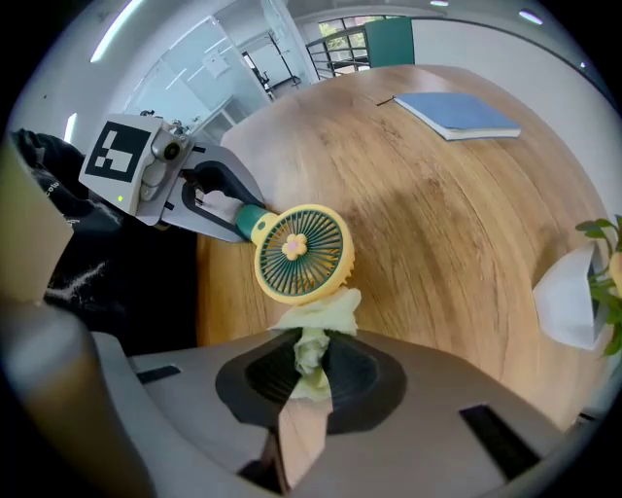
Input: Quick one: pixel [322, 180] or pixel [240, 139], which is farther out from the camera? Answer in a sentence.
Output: I think pixel [240, 139].
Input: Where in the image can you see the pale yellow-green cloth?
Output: [313, 326]
